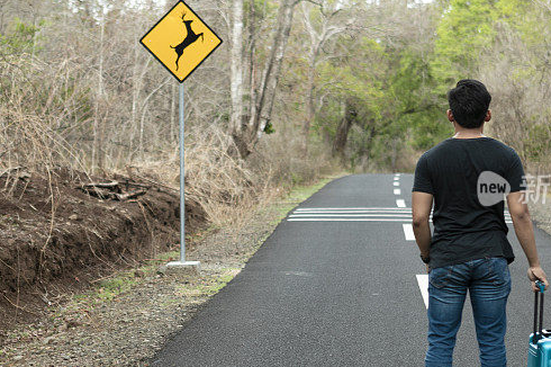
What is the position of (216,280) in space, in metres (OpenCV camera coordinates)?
(-0.72, 1.19, 9.88)

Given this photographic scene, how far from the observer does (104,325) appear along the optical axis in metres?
7.37

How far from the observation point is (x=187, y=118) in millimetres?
23516

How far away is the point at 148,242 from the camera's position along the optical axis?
12.5m

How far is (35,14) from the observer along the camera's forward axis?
2049cm

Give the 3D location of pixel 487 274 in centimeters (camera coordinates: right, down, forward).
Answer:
(113, 48, 434)

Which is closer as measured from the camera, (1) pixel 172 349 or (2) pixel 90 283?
(1) pixel 172 349

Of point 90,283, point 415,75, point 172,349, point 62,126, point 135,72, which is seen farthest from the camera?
point 415,75

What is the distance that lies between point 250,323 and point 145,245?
5182 mm

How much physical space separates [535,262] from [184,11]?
22.3 feet

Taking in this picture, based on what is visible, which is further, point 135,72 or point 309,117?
point 309,117

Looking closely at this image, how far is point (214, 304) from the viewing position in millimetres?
8431

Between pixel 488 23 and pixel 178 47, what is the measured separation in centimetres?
3744

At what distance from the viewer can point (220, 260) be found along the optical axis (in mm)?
11604

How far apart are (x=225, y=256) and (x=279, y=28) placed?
38.7 feet

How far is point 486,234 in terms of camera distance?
4380 mm

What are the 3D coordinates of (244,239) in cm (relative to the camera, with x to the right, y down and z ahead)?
(-53, 95, 1381)

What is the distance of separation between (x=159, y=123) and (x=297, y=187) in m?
8.68

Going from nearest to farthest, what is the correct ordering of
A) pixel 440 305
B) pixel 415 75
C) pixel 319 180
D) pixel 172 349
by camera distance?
pixel 440 305 < pixel 172 349 < pixel 319 180 < pixel 415 75

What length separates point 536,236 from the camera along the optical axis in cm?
1416

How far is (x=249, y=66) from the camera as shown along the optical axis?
25.6 m

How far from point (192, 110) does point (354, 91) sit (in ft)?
66.1

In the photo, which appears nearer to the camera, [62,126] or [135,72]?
[62,126]
